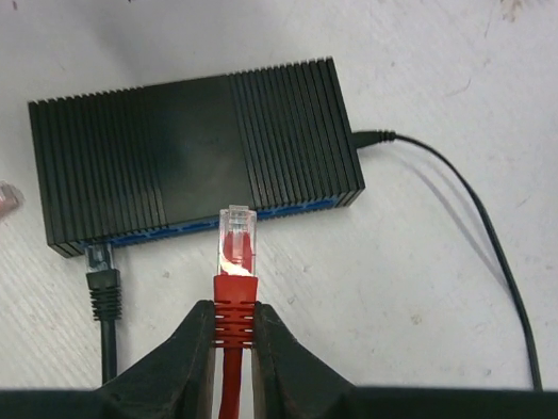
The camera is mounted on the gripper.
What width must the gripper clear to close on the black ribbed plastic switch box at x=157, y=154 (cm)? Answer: 6.6 centimetres
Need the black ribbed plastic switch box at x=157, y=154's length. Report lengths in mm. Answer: 136 millimetres
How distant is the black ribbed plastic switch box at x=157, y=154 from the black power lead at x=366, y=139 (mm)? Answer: 99 millimetres
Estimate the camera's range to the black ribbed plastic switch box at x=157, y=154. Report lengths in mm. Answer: 201 millimetres
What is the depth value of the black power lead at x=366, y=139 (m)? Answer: 0.221 metres
